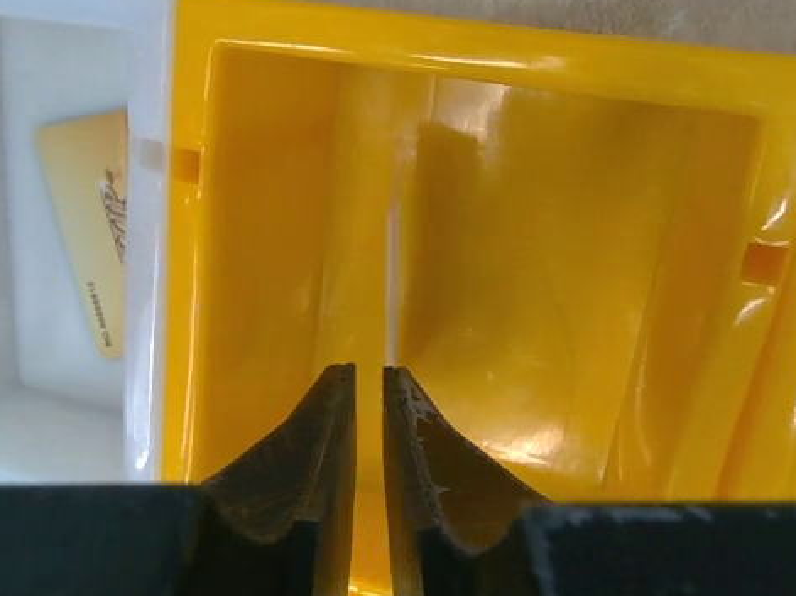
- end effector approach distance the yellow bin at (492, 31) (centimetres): 3.9
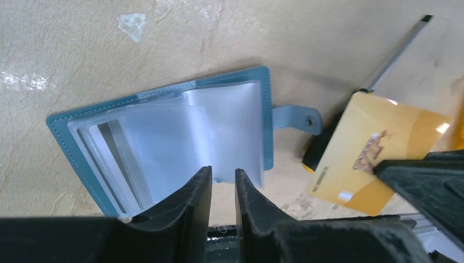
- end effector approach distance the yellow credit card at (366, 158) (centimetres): 0.8
